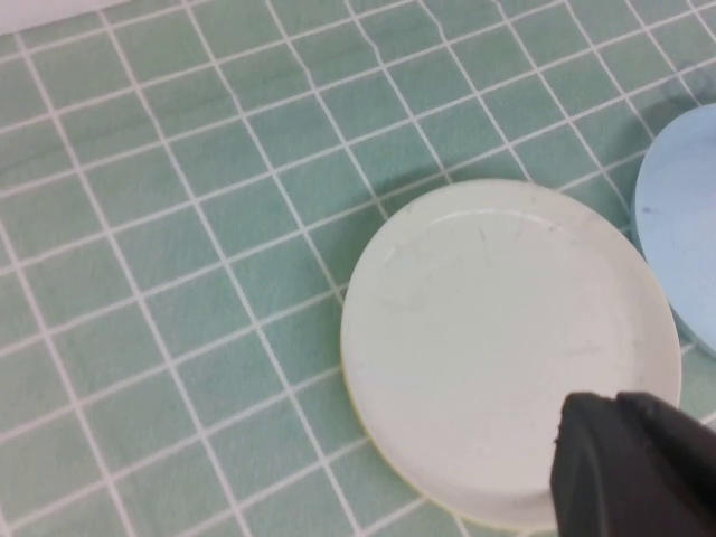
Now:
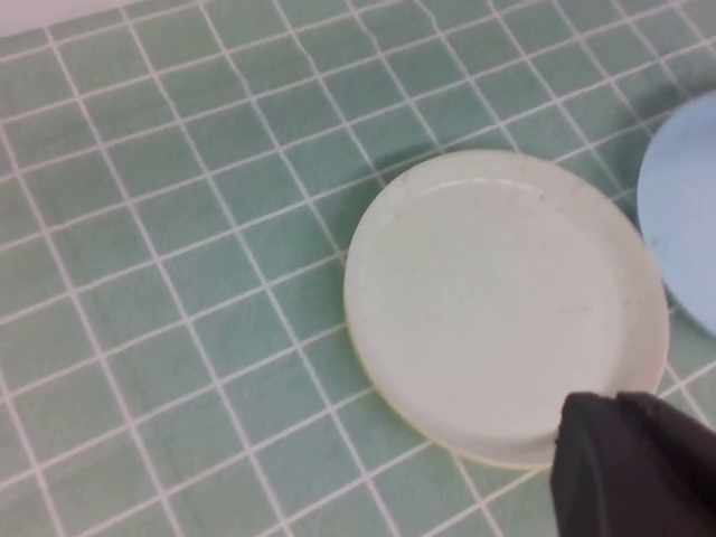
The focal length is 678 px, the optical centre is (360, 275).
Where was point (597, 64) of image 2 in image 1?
[612, 78]
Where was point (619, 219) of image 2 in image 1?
[632, 254]
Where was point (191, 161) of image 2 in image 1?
[177, 186]
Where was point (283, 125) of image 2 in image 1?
[276, 145]
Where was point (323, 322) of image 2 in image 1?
[318, 365]
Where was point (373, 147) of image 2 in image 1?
[373, 170]
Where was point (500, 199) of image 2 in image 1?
[508, 231]
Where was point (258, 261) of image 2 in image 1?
[248, 296]
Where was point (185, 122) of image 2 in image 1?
[170, 142]
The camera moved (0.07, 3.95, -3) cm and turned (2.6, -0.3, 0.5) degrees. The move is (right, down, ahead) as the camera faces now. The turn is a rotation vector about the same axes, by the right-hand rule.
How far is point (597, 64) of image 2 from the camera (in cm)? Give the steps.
Match in image 1: (612, 78)
Lens distortion: small
With the camera's turn undone = (612, 78) rotated by (-2.6, 0.3, -0.5) degrees = (611, 108)
Disparity in y = 108 - 64 = 44 px
Pixels from centre = 108 - 275 = -167 px
Depth = (focal length * move down - pixels from centre * move ahead) / disparity = (678 * 3.95 - (-167) * (-3)) / 44 = (2678.1 - 501) / 44 = 2177.1 / 44 = 49.5 cm
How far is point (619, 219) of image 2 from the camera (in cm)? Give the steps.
Match in image 1: (632, 254)
Lens distortion: small
With the camera's turn undone = (632, 254) rotated by (-2.6, 0.3, -0.5) degrees = (636, 282)
Disparity in y = 282 - 219 = 63 px
Pixels from centre = 282 - 275 = 7 px
Depth = (focal length * move down - pixels from centre * move ahead) / disparity = (678 * 3.95 - 7 * (-3)) / 63 = (2678.1 - (-21)) / 63 = 2699.1 / 63 = 42.8 cm
